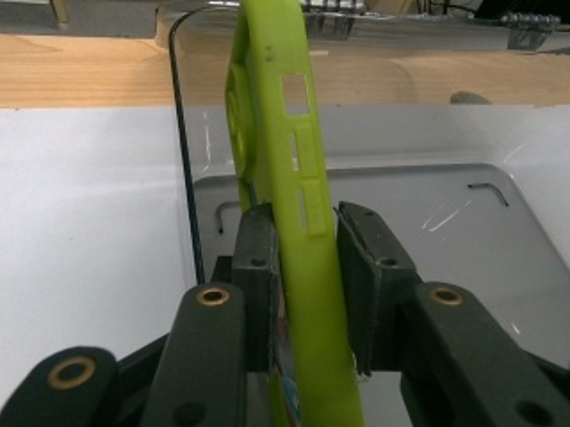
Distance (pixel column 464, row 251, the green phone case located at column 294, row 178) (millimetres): 180
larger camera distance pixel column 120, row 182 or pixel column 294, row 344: pixel column 120, row 182
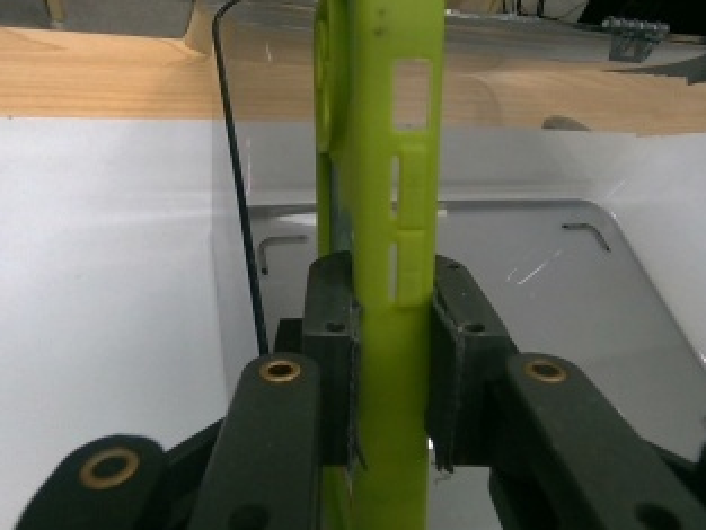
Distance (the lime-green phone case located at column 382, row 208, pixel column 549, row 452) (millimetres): 46
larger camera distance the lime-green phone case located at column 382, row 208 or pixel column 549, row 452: lime-green phone case located at column 382, row 208
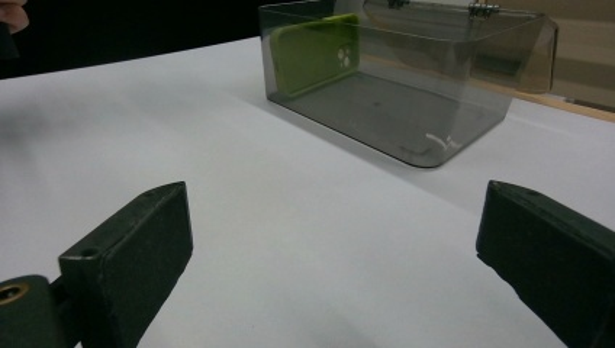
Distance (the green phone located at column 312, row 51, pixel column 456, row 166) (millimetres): 158
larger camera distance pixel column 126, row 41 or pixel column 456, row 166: pixel column 126, row 41
